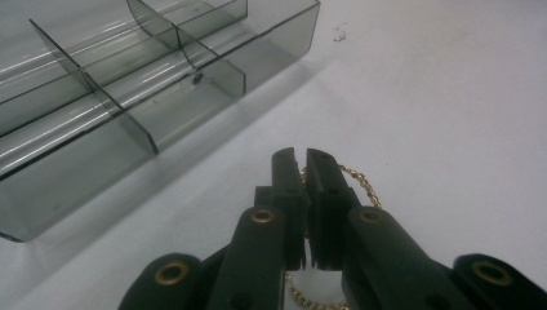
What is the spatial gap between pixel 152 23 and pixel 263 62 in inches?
3.52

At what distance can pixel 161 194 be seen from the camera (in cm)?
13.7

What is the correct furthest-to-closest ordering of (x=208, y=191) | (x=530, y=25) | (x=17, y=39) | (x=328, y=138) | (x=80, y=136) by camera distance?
(x=530, y=25)
(x=17, y=39)
(x=328, y=138)
(x=208, y=191)
(x=80, y=136)

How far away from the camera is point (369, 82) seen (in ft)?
0.635

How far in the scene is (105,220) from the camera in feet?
0.419

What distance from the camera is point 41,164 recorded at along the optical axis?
9.3cm

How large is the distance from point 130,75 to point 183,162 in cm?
7.0

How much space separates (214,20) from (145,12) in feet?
0.152

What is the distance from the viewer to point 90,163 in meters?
0.109

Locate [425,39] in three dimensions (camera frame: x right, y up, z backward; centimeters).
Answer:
(12.4, 9.5, -22.8)

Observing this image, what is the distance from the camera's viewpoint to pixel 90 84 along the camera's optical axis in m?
0.148

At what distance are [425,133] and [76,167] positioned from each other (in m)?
0.181

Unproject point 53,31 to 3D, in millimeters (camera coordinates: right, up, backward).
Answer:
(-153, 86, -193)

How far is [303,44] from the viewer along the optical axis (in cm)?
18.0

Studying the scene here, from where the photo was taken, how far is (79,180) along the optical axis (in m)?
0.111

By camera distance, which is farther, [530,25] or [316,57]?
[530,25]

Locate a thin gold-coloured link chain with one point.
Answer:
[361, 180]

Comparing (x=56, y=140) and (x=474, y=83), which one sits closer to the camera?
(x=56, y=140)
